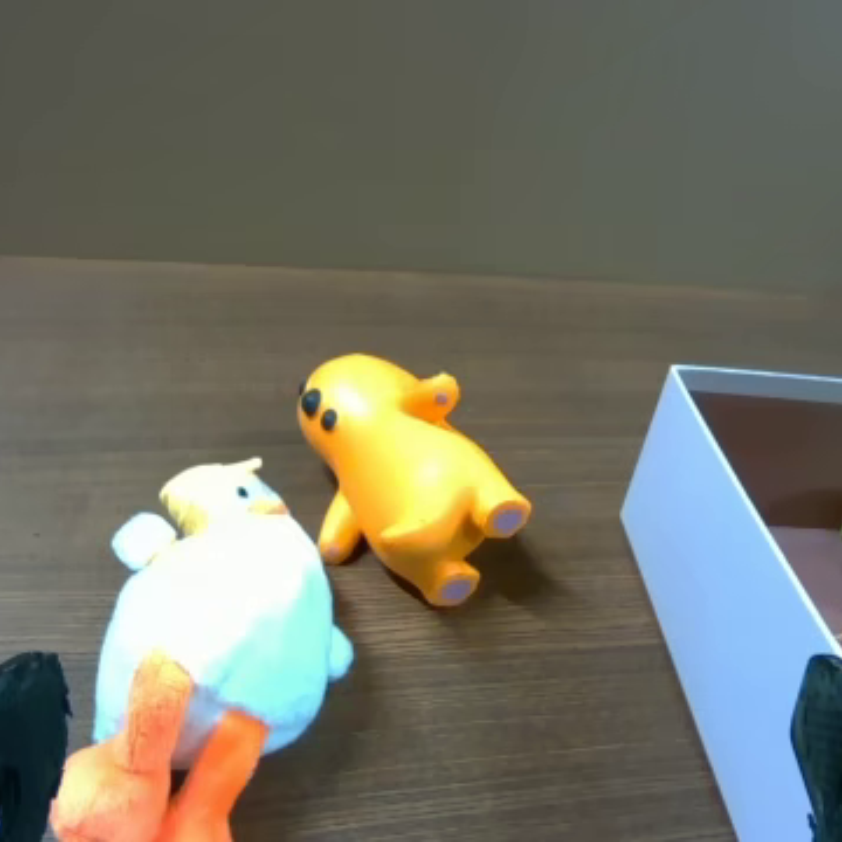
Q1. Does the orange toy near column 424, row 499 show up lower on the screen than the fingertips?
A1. Nope.

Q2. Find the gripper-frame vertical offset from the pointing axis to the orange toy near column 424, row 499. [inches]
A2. Down: 4 inches.

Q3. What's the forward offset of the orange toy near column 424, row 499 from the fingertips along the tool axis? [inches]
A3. 8 inches.

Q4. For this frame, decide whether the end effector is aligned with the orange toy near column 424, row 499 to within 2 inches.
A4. nope

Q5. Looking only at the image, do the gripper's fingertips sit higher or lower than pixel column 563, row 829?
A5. Higher.

